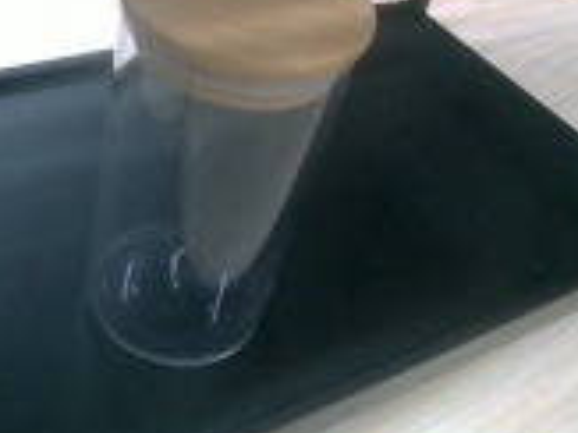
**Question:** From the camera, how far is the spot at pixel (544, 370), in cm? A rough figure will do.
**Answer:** around 32 cm

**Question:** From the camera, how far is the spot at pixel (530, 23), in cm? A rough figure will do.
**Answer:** around 52 cm

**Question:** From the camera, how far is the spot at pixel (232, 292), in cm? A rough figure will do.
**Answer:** around 24 cm

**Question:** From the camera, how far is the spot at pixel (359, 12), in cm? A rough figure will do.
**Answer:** around 20 cm

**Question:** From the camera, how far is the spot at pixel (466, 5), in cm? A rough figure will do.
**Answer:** around 53 cm

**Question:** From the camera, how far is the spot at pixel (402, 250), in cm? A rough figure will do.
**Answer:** around 33 cm

